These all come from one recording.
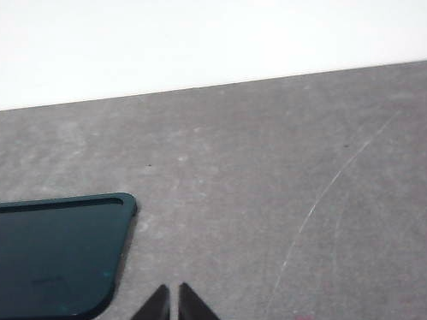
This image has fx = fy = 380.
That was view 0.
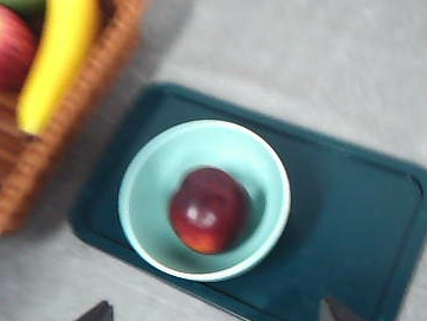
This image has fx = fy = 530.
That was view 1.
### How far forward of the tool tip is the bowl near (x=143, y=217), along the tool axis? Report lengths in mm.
Approximately 257mm.

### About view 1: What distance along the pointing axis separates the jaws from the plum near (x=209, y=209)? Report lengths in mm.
The plum near (x=209, y=209) is 237mm ahead.

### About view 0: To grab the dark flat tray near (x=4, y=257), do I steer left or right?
Left, judging by the image.

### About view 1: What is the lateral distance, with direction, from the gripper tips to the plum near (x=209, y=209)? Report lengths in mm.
4mm left, approximately.

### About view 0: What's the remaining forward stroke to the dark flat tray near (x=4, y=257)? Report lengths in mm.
About 201mm, forward only.

